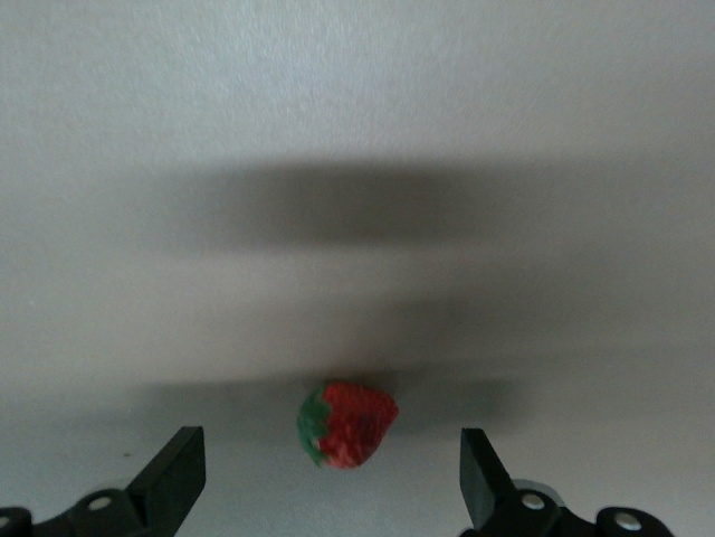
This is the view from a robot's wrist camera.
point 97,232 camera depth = 6.0 in.
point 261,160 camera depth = 5.8 in.
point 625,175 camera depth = 6.1 in.
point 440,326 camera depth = 6.7 in.
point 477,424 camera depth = 7.3 in.
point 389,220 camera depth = 6.2 in.
